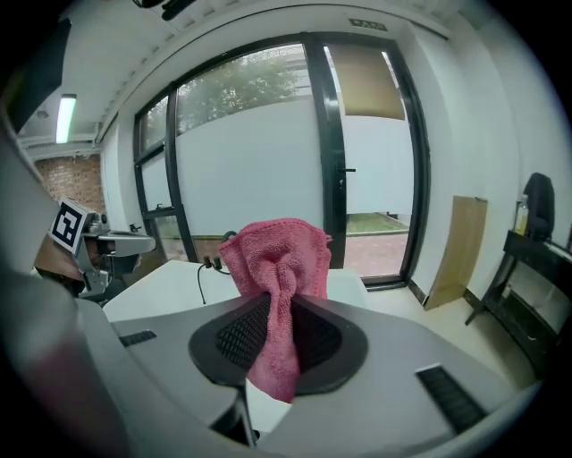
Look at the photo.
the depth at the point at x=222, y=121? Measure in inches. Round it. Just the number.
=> 37
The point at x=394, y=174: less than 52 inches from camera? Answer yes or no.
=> Yes.
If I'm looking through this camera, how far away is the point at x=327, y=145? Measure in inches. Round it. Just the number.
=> 34
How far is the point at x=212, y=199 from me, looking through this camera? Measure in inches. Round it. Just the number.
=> 47
